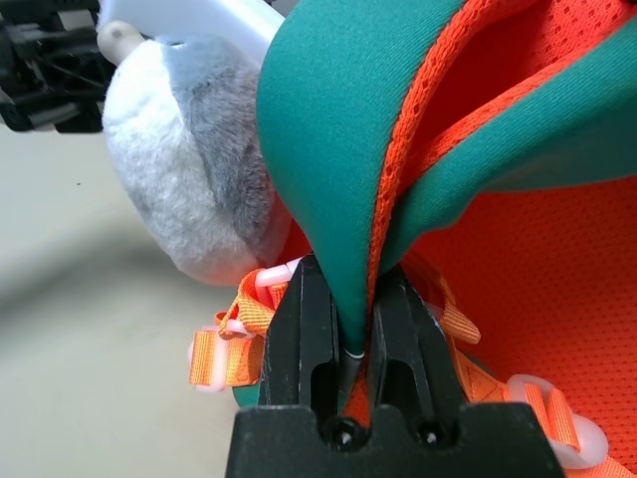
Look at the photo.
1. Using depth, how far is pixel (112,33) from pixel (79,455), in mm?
238 mm.
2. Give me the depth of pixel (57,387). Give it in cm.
27 cm.
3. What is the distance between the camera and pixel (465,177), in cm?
7 cm.
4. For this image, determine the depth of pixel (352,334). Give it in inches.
4 in.
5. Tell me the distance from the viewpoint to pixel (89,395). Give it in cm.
27 cm.
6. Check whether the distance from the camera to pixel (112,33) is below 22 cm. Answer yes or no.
Yes.
